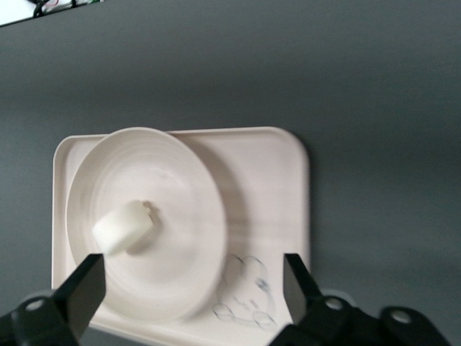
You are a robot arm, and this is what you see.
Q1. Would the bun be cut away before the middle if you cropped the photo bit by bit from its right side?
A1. no

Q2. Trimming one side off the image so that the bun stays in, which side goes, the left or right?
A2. right

